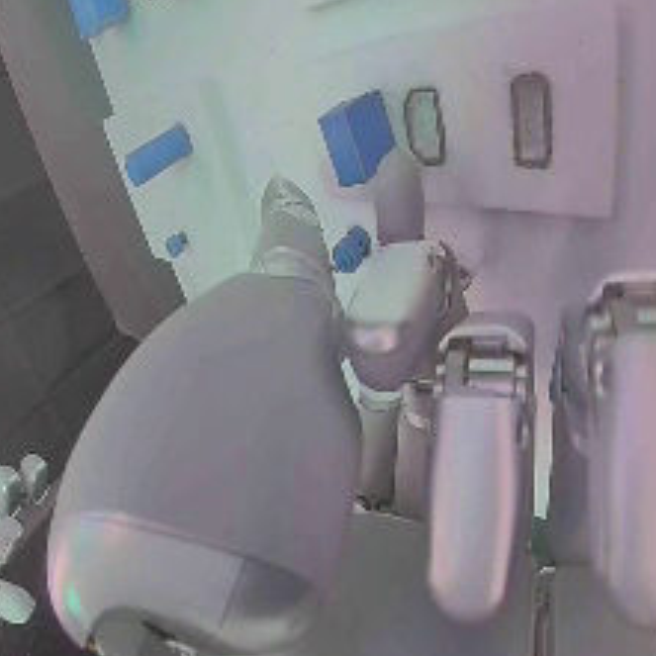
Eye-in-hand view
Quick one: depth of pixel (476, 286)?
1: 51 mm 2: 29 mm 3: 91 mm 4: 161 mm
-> 4
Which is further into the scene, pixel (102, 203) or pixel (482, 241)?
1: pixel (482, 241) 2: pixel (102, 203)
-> 2
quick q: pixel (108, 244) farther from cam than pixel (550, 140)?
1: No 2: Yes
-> 2
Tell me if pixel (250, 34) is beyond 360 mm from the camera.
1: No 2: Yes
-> 1
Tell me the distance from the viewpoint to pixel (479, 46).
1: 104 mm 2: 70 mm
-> 1
